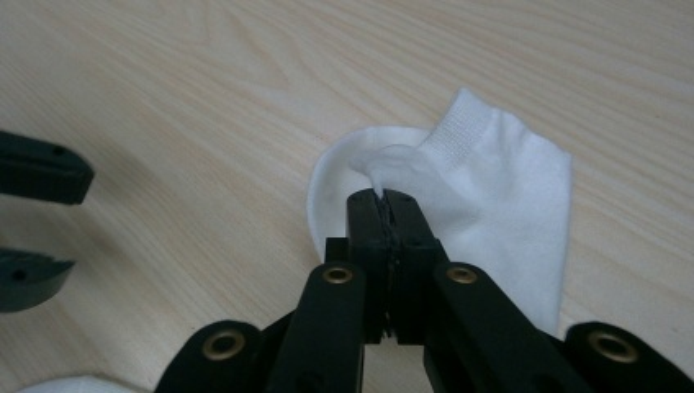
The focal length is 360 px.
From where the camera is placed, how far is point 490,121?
149 mm

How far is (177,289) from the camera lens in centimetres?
13.6

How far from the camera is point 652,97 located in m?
0.172

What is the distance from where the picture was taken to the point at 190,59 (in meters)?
0.187

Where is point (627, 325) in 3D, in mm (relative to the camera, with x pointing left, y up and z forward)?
(-102, -47, 128)

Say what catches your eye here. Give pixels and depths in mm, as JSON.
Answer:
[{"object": "folded sock", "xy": [491, 197], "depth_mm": 139}]

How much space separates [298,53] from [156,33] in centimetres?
8.2

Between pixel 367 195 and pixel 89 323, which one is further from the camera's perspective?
pixel 89 323

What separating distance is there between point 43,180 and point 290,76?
11.2cm

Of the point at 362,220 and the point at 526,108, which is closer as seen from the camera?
the point at 362,220

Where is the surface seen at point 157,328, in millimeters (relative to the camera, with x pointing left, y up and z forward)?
(69, -49, 130)

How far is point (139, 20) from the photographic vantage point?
0.201 metres

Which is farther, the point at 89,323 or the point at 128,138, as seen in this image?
the point at 128,138

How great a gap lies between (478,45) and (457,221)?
0.109 m

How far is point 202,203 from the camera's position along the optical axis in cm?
15.1

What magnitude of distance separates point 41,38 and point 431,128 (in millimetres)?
218

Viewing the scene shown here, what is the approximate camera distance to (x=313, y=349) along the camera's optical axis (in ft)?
0.171

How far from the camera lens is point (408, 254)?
0.248ft
